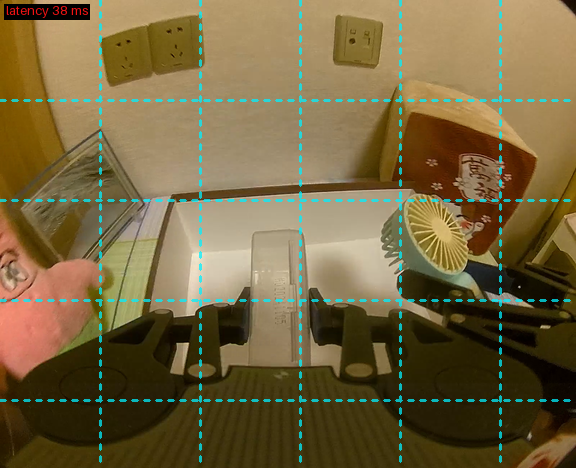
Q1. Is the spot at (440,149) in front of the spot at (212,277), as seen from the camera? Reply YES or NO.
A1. YES

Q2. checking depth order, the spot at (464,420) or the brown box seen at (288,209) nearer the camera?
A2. the spot at (464,420)

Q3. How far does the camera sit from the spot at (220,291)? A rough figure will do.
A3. about 0.36 metres

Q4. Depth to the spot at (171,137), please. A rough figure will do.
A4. about 0.43 metres

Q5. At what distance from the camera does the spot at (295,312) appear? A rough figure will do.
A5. about 0.13 metres

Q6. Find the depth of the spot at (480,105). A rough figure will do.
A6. about 0.34 metres

